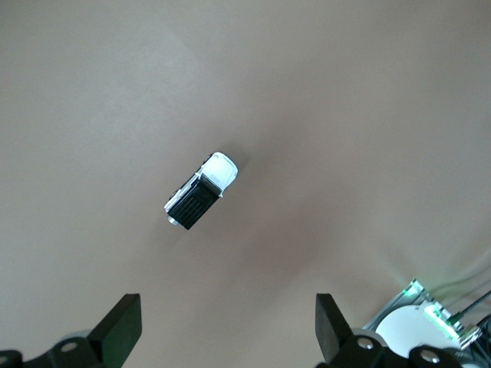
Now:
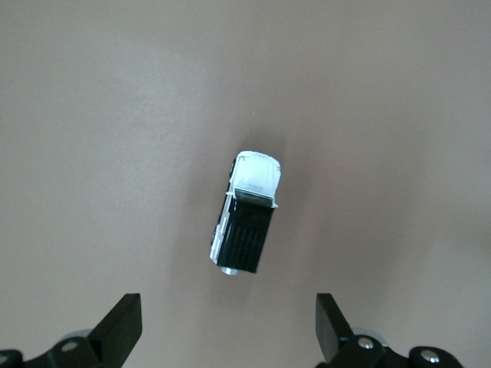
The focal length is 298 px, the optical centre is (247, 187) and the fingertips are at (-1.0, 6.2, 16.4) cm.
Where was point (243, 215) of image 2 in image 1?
[198, 192]
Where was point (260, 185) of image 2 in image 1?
[218, 178]
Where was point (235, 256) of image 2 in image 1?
[181, 213]
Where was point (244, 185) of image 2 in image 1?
[208, 173]
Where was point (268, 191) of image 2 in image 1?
[221, 184]
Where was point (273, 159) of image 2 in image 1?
[235, 167]
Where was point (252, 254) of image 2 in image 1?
[192, 218]
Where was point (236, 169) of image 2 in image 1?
[209, 161]
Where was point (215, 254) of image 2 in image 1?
[168, 206]
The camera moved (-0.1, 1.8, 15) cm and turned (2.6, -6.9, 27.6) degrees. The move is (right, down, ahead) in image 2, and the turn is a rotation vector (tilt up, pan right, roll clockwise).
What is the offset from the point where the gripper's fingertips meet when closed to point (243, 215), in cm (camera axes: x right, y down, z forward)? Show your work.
Match in image 1: (198, 192)
Lens distortion: small
Without the rotation = (198, 192) rotated by (-2.6, 6.9, -27.6) degrees = (244, 218)
Parallax in y = 218 - 215 = 3 px, too small to triangulate
Estimated depth ~ 30.0 cm
Right of the camera = (x - centre x) * depth / focal length = (243 - 247) * 30.0 / 298 = -0.4 cm
Down from the camera = (y - centre y) * depth / focal length = (215 - 187) * 30.0 / 298 = 2.8 cm
From the fingertips = (right, down, depth) - fingertips = (-0.4, 2.8, 30.0) - (-1.0, 6.2, 16.4) = (0.6, -3.4, 13.6) cm
If I closed now, would that point be between the fingertips? no
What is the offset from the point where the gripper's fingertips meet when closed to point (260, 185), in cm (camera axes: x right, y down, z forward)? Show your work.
Match in image 1: (218, 178)
Lens distortion: small
Without the rotation = (218, 178) rotated by (-2.6, 6.9, -27.6) degrees = (255, 197)
Parallax in y = 197 - 185 = 12 px
Pixels from centre = 197 - 187 = 10 px
Depth = (focal length * move down - pixels from centre * move ahead) / parallax = (298 * 1.8 - 10 * 15) / 12 = (536.4 - 150) / 12 = 386.4 / 12 = 32.2 cm
Right of the camera = (x - centre x) * depth / focal length = (260 - 247) * 32.2 / 298 = 1.4 cm
Down from the camera = (y - centre y) * depth / focal length = (185 - 187) * 32.2 / 298 = -0.2 cm
From the fingertips = (right, down, depth) - fingertips = (1.4, -0.2, 32.2) - (-1.0, 6.2, 16.4) = (2.4, -6.4, 15.8) cm
If I closed now, would that point be between the fingertips? no
